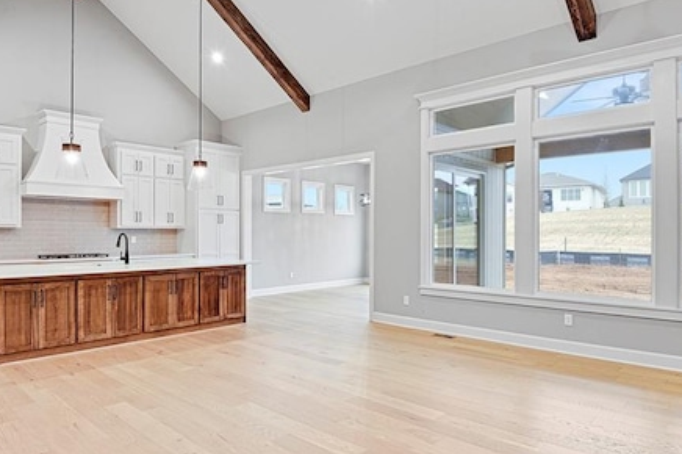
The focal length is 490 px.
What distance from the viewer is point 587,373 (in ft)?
14.4

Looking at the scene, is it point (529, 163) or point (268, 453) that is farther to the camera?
point (529, 163)

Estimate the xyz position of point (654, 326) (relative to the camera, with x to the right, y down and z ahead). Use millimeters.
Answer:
(2909, 924, 4589)

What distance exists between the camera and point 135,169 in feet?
25.3

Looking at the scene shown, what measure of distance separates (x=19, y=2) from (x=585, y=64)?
7.42 metres

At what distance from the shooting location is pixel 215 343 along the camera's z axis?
539cm

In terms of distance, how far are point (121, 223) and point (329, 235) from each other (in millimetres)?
4631

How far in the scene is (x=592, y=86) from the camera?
16.5 feet

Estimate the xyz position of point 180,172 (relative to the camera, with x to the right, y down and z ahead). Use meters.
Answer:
(-2.78, -0.93, 8.31)

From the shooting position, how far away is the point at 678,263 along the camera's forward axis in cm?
450

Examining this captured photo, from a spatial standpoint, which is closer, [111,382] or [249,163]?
[111,382]

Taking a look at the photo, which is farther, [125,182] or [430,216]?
[125,182]

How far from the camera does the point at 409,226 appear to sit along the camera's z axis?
639 centimetres

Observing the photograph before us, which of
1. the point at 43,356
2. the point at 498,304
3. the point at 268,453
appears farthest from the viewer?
the point at 498,304

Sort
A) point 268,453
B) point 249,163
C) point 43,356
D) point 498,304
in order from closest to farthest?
1. point 268,453
2. point 43,356
3. point 498,304
4. point 249,163

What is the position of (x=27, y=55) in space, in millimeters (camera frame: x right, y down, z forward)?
(-4500, -2453, 6843)

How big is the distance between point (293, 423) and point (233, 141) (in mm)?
6764

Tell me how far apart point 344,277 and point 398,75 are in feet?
18.9

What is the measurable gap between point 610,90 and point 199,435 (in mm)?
4851

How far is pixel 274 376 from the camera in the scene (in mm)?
4192

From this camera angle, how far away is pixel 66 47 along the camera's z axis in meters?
7.22

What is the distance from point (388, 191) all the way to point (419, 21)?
2152 mm

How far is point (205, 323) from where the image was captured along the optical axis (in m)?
6.12
